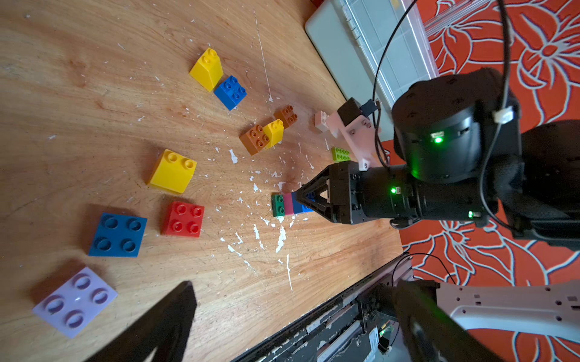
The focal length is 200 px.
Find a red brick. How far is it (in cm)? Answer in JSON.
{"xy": [183, 218], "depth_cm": 20.5}
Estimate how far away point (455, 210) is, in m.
0.18
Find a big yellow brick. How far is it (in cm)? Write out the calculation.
Location: (172, 172)
Opposite edges: (165, 190), (181, 155)
Span in pixels = sqrt((181 - 165)**2 + (190 - 155)**2) = 38 px
Real span ~ 3.7 cm
Distance = focal length * real span / span in pixels = 200 * 3.7 / 38 = 19.5 cm
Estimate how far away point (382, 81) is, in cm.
50.8
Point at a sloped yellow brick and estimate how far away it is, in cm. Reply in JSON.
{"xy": [207, 69], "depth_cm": 25.2}
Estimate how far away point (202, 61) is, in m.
0.25
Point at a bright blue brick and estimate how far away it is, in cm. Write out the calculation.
Location: (230, 93)
Opposite edges: (221, 101), (240, 85)
Span in pixels = sqrt((240 - 221)**2 + (101 - 85)**2) = 25 px
Real span ~ 3.6 cm
Distance = focal length * real span / span in pixels = 200 * 3.6 / 25 = 28.8 cm
